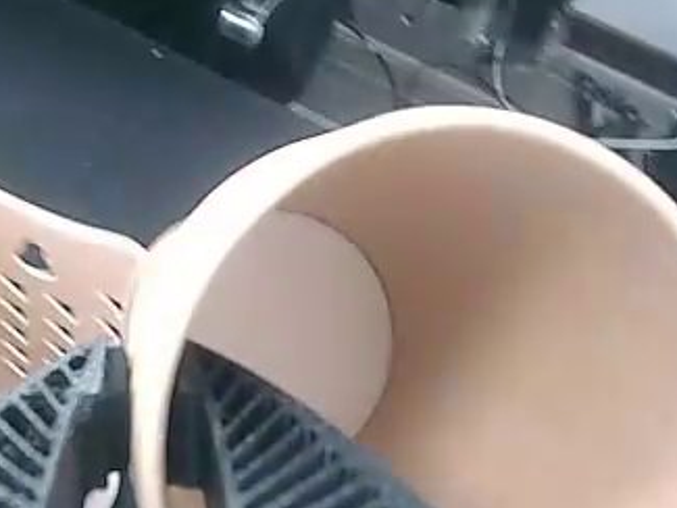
### How much is the distance from the point at (32, 196) to the point at (61, 136), in inches? Reply in plain English.
Estimated: 1.5in.

### How much distance separates the camera from the point at (230, 396), in inches? Reply in plain English.
4.4in or so.

### between the point at (126, 34) and the point at (255, 409) which is further from camera
Reply in plain English.
The point at (126, 34) is deeper.

### depth of the point at (126, 30)
Measure in inches. Reply in plain English.
That's 18.6in.

